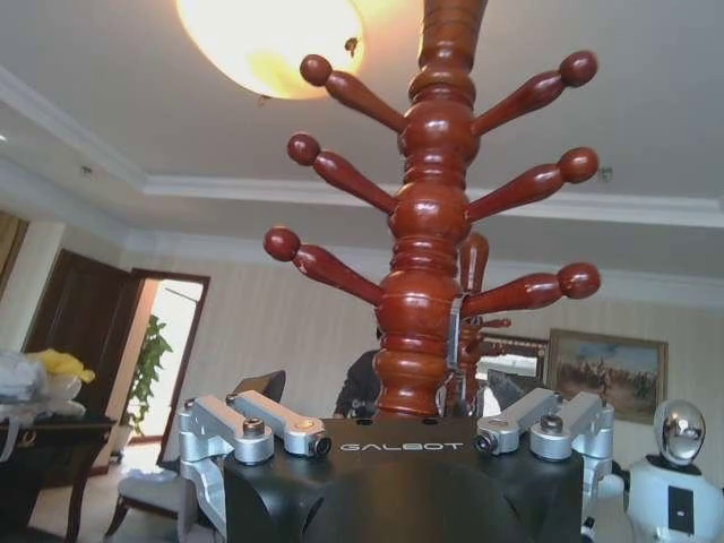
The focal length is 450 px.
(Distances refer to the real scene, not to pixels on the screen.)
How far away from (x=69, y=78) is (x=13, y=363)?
1.606 meters

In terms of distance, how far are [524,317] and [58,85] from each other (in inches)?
137.38

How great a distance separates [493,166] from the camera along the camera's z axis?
101.03 inches

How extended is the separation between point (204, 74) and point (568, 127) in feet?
5.868

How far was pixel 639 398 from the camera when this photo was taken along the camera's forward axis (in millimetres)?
3223

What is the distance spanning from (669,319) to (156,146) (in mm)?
3918

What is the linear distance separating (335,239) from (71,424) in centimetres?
229.8

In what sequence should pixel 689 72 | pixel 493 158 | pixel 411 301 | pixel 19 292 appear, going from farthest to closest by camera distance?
pixel 19 292 > pixel 493 158 > pixel 689 72 > pixel 411 301

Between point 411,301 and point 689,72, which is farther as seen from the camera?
point 689,72

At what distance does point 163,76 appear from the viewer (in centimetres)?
225.2

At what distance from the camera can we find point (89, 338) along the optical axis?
4141mm

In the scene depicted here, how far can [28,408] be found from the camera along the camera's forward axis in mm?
2429

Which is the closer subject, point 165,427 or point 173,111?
point 173,111

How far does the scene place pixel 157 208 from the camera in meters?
3.888

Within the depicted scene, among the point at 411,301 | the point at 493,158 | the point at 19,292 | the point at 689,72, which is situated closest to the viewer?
the point at 411,301

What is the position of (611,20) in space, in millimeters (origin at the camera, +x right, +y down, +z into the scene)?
(858, -894, 1538)

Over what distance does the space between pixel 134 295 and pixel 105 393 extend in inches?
38.47

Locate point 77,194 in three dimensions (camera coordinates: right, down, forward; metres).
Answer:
(-2.526, -0.739, 3.891)

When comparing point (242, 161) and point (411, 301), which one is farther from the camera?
point (242, 161)

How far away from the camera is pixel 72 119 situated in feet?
9.324

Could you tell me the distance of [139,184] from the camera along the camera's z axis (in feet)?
11.476

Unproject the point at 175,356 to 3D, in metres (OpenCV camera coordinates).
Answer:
(-1.877, 0.787, 4.422)

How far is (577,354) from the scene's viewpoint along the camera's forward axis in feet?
11.150
